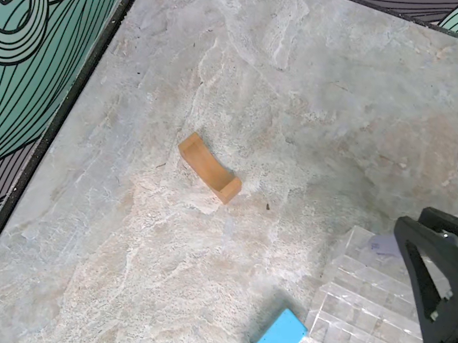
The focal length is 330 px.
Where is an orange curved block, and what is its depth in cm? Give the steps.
Location: (209, 168)
Endpoints: (185, 139), (235, 196)
Size in the image = sqrt((235 - 185)**2 + (196 - 139)**2) = 76 px
Real size ~ 7.9 cm
Distance = focal length * real size / size in the image = 330 * 7.9 / 76 = 34.3 cm
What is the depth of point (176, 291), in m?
0.333
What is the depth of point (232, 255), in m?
0.349
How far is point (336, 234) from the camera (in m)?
0.366
